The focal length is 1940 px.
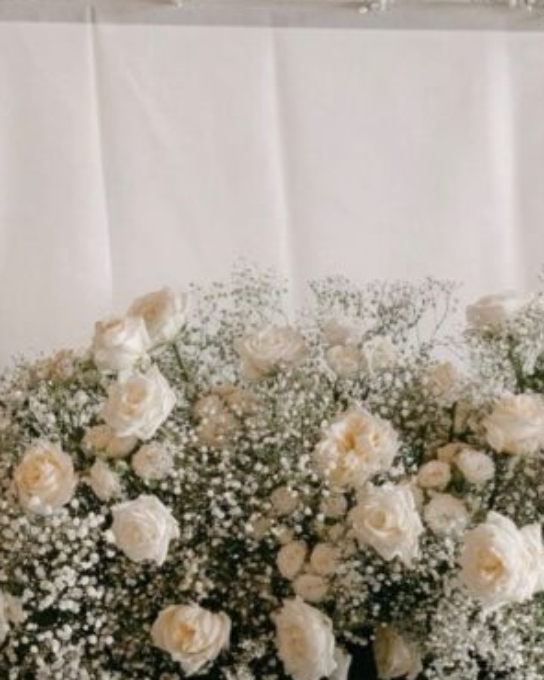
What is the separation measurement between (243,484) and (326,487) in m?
0.13

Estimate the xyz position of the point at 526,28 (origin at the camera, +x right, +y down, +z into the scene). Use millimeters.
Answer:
(324, -397, 2446)

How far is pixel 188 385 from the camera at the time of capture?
255 cm

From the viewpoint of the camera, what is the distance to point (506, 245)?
8.43 feet

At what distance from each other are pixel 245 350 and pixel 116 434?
20cm

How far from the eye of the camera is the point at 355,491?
232 cm

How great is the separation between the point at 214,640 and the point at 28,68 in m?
0.80

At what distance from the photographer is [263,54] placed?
252 cm

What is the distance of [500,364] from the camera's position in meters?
2.44

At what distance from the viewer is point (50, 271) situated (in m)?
2.64

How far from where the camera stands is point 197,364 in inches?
101

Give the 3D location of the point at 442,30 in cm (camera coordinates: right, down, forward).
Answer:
(22, -40, 247)

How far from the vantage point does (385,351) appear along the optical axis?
241cm

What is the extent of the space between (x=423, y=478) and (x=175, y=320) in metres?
0.39

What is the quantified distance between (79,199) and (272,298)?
298mm

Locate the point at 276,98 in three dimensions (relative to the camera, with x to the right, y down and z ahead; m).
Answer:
(0.01, -0.32, 2.54)

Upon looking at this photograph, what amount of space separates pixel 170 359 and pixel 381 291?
0.31 meters

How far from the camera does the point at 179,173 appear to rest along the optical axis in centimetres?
261
